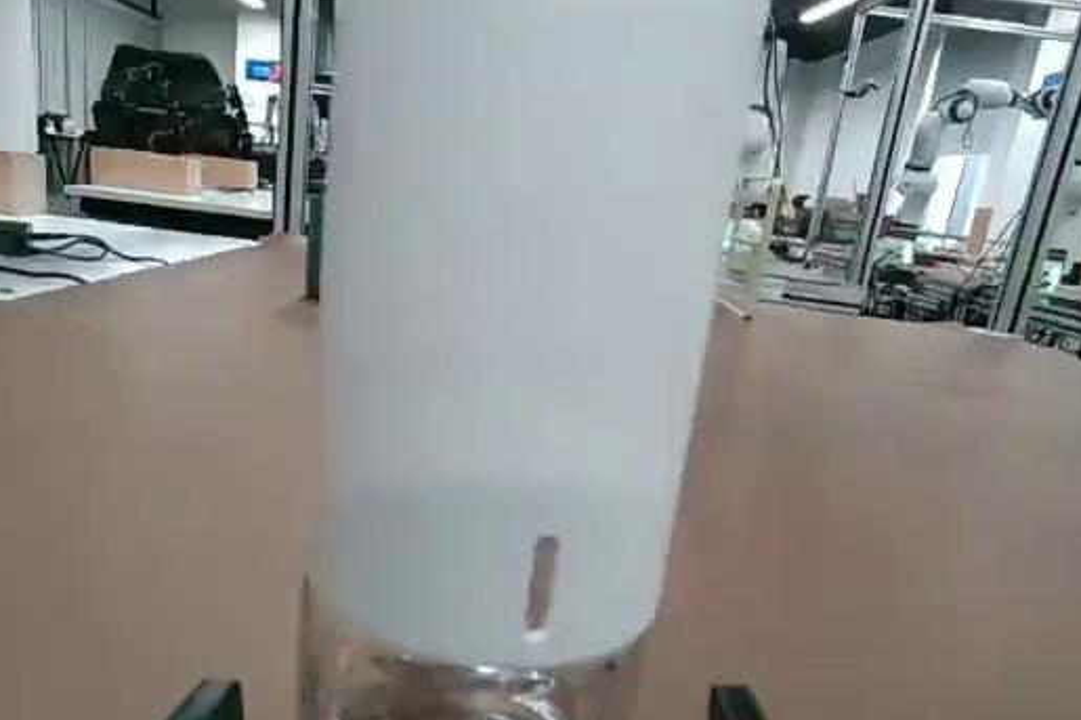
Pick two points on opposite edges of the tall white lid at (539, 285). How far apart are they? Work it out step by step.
True span ≈ 5.5 cm
Edge pixels: (327, 273), (712, 295)
Span in the image = √((712 - 327)² + (295 - 273)²) = 386 px
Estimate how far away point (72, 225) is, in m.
1.201
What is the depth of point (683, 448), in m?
0.129
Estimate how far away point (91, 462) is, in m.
0.345
